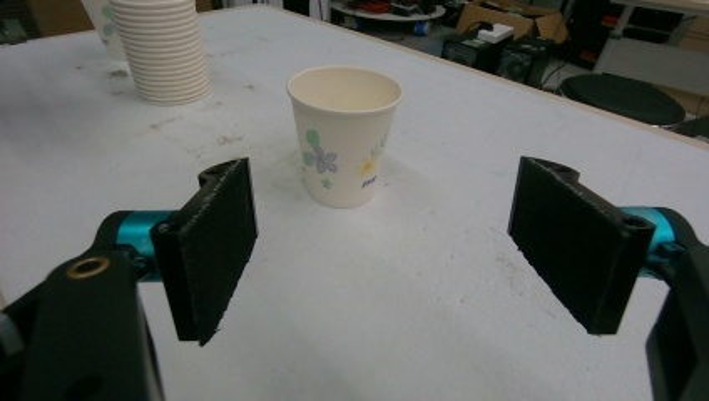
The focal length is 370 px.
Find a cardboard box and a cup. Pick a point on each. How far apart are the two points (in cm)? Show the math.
Cardboard box: at (535, 20), depth: about 210.2 cm
Cup: at (345, 97), depth: about 26.3 cm
Gap across the image: about 144.1 cm
Depth gap = 210.2 - 26.3 = 183.9 cm
Distance = sqrt(gap across the image^2 + depth gap^2) = sqrt(144.1^2 + 183.9^2) = 233.6 cm
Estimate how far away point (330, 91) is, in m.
0.26
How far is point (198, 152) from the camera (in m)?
0.31
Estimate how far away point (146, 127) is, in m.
0.33
